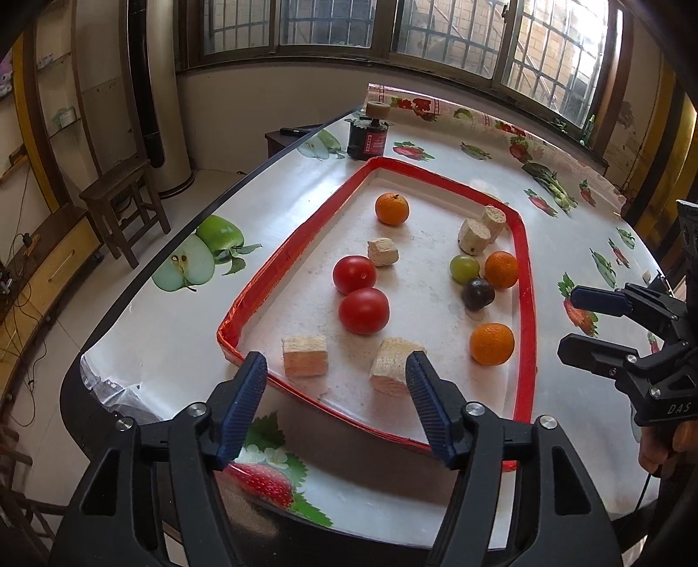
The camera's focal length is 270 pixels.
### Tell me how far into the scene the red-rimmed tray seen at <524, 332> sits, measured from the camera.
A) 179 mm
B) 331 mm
A

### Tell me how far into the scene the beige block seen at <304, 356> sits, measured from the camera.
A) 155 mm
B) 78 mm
A

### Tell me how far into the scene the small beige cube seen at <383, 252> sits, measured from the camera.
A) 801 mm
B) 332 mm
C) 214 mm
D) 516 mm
C

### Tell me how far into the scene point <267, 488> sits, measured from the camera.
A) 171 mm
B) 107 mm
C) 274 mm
B

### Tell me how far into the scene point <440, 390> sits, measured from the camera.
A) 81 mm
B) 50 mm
A

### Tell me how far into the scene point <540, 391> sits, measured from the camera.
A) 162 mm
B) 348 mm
A

